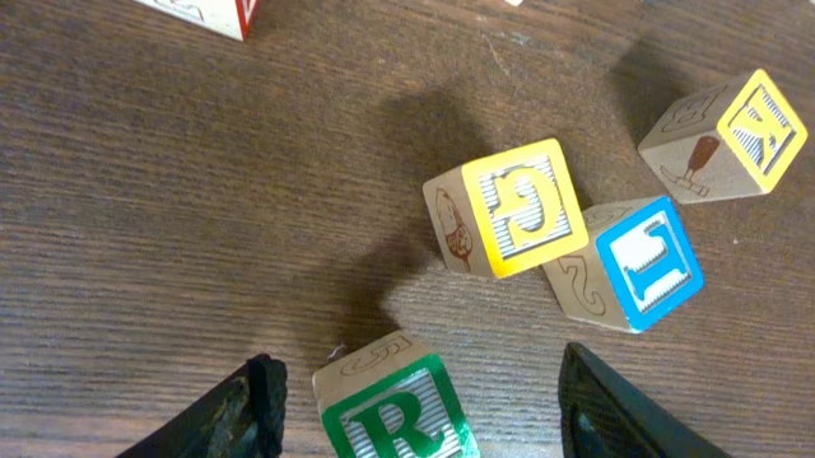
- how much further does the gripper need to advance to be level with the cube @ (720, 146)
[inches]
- 2.4 inches.
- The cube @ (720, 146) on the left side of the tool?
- No.
